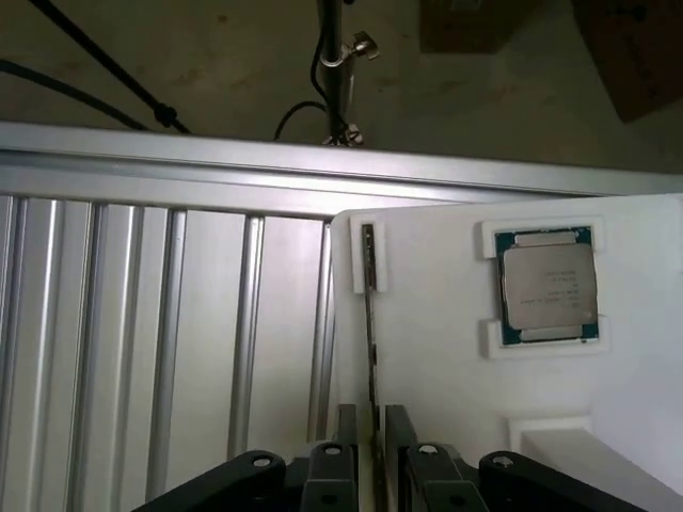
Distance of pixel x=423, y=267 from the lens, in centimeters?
20.5 cm.

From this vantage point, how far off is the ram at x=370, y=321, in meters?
0.187 m.

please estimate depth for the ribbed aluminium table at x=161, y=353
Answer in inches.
8.3 in.

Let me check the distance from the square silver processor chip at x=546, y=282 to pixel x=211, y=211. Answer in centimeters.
16.4 cm.

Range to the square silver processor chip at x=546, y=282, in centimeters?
19.2 cm.

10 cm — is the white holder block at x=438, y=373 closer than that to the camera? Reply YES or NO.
NO.

